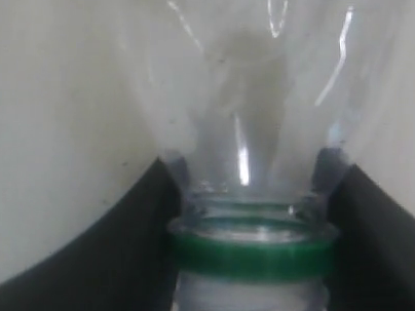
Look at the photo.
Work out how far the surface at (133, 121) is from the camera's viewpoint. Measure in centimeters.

13.9 centimeters

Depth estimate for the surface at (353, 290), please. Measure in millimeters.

94 millimeters

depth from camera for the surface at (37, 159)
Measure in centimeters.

13.9 centimeters

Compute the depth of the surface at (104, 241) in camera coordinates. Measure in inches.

3.5 inches

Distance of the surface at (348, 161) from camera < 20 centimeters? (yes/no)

yes

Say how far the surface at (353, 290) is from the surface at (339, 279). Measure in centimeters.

0.8 centimeters

